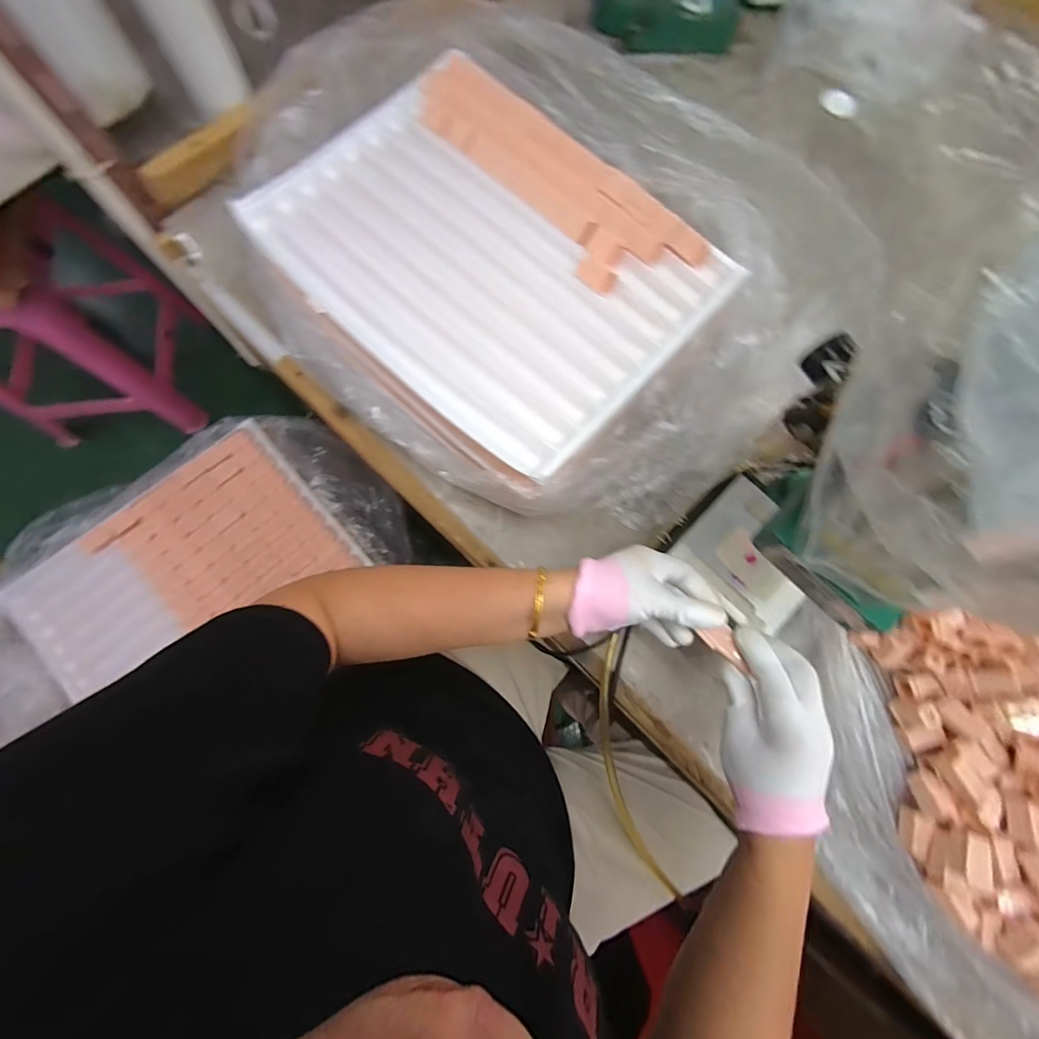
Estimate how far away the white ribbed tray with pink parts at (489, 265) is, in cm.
42.3
